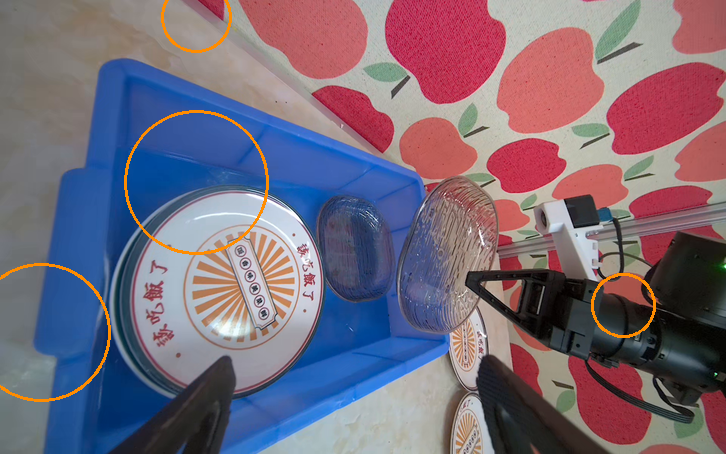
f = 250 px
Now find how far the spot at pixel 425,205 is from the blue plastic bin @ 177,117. 230 mm
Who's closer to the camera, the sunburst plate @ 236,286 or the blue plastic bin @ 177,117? the blue plastic bin
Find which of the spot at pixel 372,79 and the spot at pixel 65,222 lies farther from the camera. the spot at pixel 372,79
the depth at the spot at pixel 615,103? 422 mm
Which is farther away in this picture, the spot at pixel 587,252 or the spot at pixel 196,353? the spot at pixel 587,252
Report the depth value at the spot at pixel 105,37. 243 mm
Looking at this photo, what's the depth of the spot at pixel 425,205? 256 mm
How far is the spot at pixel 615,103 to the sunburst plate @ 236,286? 623 mm
